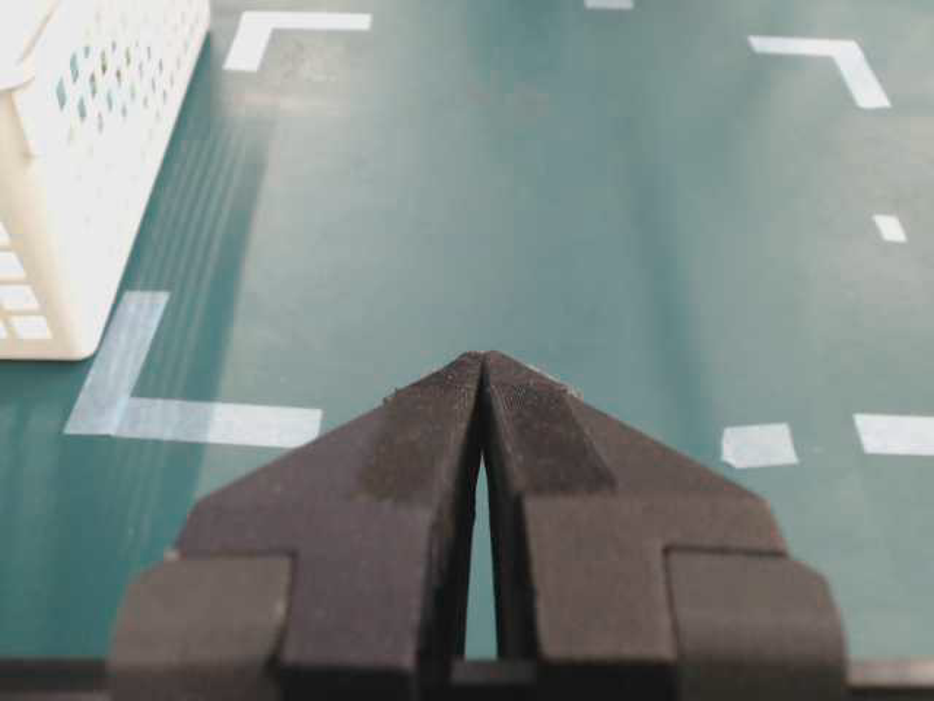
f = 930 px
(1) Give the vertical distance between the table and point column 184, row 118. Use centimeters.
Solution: 0.0 cm
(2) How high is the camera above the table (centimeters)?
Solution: 26.0 cm
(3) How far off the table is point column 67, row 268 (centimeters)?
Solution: 4.5 cm
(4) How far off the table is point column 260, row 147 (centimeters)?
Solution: 0.0 cm
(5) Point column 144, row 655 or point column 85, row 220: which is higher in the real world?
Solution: point column 144, row 655
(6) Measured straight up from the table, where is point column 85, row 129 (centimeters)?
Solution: 7.3 cm
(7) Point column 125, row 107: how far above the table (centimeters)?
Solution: 5.3 cm
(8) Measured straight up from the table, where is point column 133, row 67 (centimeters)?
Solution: 6.1 cm
